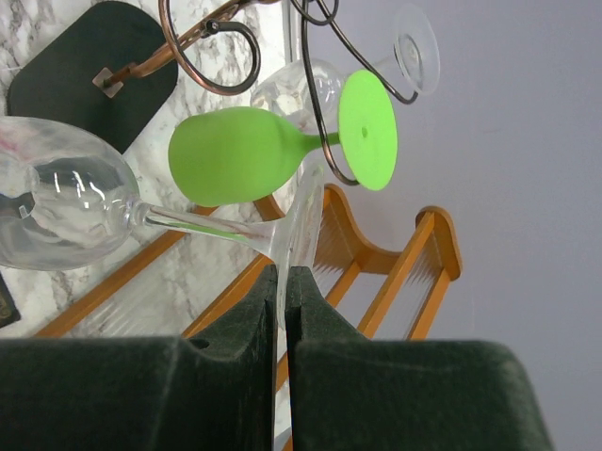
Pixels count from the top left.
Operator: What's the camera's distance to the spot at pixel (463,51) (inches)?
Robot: It's about 20.1 inches away.
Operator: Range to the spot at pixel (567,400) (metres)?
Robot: 0.469 metres.
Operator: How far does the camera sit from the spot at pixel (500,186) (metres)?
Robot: Roughly 0.498 metres.
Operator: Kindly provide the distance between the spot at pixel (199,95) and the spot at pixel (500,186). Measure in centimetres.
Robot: 43.9 centimetres
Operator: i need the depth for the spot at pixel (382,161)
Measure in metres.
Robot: 0.249 metres or so.
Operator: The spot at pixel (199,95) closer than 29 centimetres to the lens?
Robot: No.
